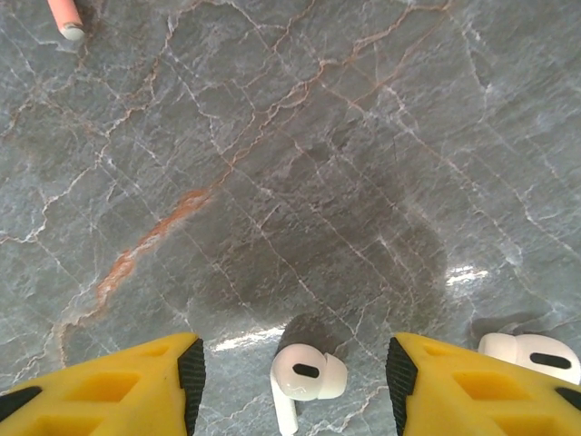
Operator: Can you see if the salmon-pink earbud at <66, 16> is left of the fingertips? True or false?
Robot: True
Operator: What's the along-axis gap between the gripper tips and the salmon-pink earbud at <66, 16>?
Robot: Approximately 0.040 m
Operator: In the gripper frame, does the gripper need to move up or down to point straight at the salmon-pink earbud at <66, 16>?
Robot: Up
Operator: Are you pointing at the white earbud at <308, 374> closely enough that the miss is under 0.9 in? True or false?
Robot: True
